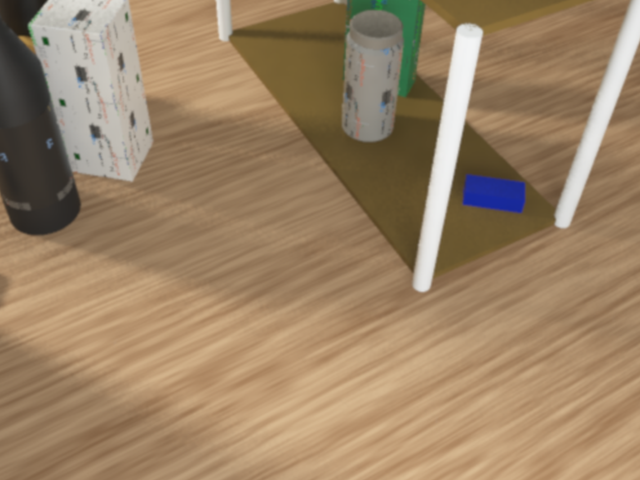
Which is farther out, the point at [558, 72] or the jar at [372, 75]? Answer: the point at [558, 72]
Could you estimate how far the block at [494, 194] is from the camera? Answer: 833 mm
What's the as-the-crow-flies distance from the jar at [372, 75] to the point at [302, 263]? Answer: 219 mm
